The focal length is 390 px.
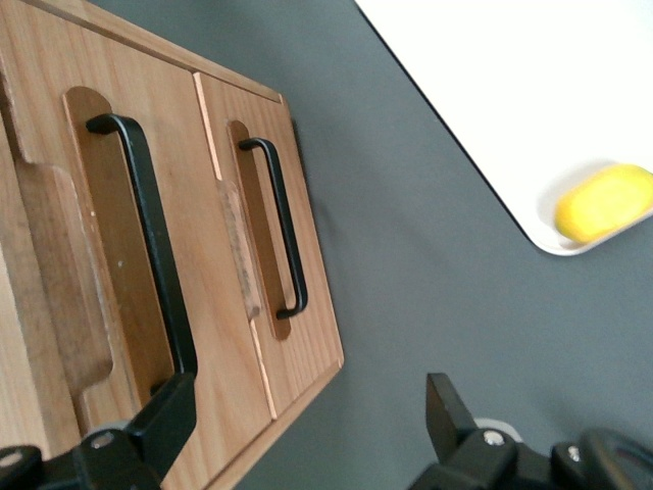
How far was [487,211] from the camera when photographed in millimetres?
411

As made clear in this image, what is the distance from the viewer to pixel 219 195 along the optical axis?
1.087 ft

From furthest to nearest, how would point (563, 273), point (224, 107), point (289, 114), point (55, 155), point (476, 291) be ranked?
1. point (289, 114)
2. point (476, 291)
3. point (563, 273)
4. point (224, 107)
5. point (55, 155)

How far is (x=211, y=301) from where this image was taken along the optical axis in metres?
0.299

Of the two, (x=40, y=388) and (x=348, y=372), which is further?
(x=348, y=372)

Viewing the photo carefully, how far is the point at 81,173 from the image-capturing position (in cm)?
22.1

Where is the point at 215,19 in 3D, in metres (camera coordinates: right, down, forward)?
(-0.150, -0.293, 0.506)

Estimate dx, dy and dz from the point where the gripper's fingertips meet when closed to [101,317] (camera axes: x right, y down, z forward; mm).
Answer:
(-119, -13, 64)

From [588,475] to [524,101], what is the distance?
379mm

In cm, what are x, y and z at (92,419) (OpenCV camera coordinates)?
(-12.3, 9.0, 20.1)

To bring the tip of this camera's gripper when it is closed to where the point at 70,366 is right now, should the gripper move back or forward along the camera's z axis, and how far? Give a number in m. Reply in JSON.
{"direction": "forward", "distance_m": 0.045}

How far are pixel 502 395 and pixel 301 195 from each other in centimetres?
31.8

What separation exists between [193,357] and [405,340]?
0.290 m

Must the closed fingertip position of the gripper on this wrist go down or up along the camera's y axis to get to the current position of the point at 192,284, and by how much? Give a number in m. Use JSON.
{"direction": "up", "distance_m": 0.025}

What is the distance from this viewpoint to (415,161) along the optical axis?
1.421 ft

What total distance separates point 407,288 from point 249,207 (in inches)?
8.20

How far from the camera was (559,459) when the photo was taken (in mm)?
88

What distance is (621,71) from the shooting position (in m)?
0.349

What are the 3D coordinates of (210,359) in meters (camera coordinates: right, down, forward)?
(-0.088, 0.084, 0.287)

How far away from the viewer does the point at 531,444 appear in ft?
1.391

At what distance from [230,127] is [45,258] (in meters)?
0.199

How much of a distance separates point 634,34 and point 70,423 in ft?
1.648

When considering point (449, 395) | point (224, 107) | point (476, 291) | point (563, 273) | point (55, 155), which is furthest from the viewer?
point (476, 291)

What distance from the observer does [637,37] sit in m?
0.342

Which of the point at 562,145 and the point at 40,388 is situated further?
the point at 562,145

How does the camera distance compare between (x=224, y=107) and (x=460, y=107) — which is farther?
(x=460, y=107)

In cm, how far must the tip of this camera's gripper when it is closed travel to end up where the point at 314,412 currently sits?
41.4
